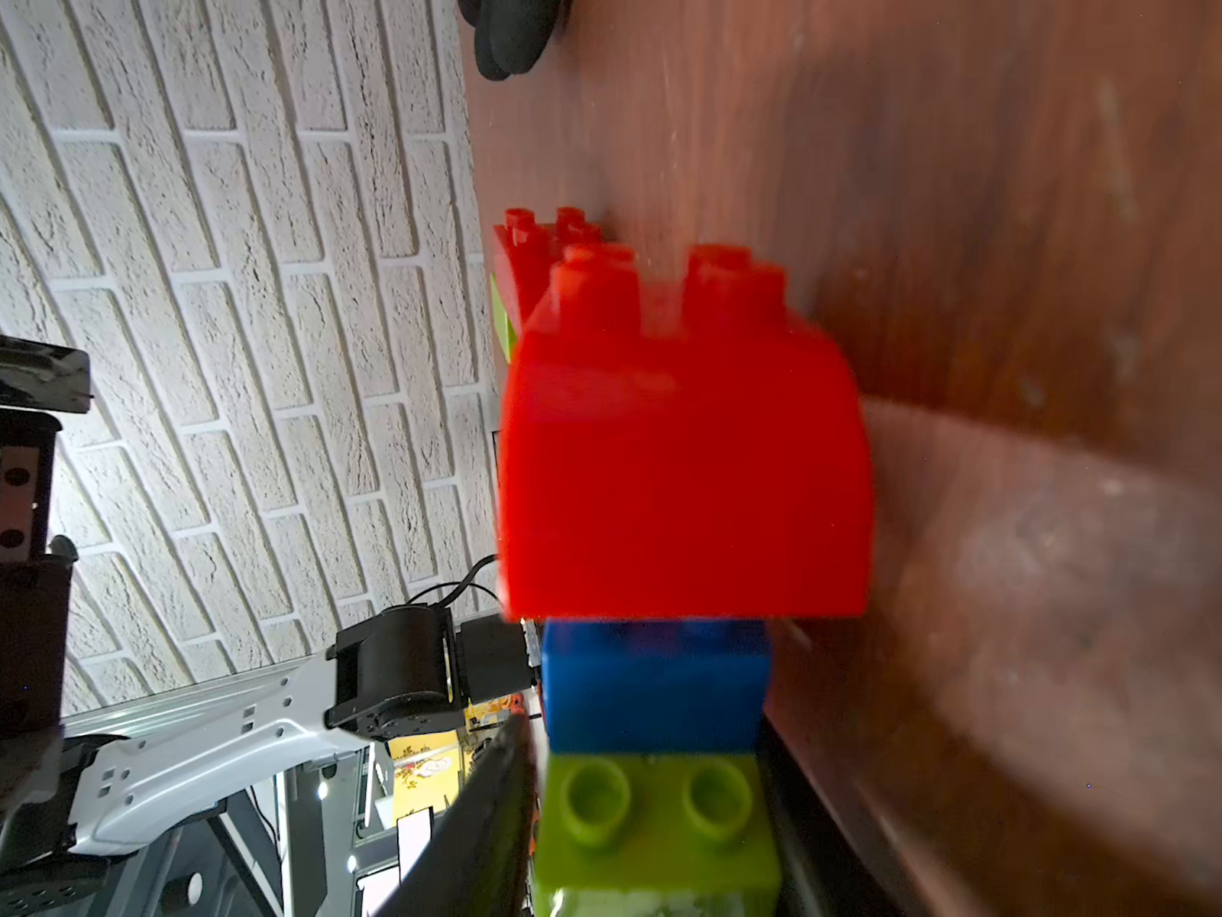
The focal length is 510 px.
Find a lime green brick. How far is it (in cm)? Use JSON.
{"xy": [656, 842], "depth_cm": 6.6}
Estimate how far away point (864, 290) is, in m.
0.064
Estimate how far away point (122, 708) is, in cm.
64.3
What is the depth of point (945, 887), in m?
0.068
